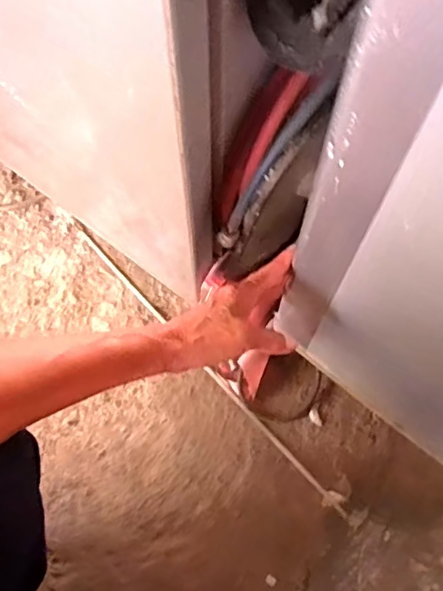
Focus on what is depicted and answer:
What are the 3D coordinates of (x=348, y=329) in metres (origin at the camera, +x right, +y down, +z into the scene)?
(0.116, 0.032, 0.498)

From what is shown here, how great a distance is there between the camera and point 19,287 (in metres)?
0.735

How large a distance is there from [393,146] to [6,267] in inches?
23.70

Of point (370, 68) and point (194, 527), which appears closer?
point (370, 68)

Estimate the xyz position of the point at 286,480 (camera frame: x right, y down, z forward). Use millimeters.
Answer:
(79, 224, 637)

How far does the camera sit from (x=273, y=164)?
44.3 centimetres

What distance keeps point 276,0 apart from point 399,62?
117mm

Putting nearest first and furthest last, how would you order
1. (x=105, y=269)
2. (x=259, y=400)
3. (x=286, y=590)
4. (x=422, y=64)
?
1. (x=422, y=64)
2. (x=286, y=590)
3. (x=259, y=400)
4. (x=105, y=269)

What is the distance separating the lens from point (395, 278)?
1.235 feet

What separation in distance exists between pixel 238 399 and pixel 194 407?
0.057 m

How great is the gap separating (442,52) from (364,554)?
21.95 inches

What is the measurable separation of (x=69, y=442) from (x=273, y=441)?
0.256 metres

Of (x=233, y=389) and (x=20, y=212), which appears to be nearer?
(x=233, y=389)

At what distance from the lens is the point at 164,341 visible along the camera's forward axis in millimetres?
405

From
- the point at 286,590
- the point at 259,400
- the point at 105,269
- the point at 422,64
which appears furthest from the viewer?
the point at 105,269

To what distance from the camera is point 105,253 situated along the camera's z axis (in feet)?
2.454

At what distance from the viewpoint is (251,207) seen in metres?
0.471

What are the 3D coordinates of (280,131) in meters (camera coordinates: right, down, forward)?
(0.044, -0.123, 0.431)

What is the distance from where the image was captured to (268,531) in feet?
2.016

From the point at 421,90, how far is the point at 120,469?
0.541m

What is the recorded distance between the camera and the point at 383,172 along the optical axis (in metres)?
0.306

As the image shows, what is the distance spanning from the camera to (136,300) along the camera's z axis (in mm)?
723

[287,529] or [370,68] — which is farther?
[287,529]
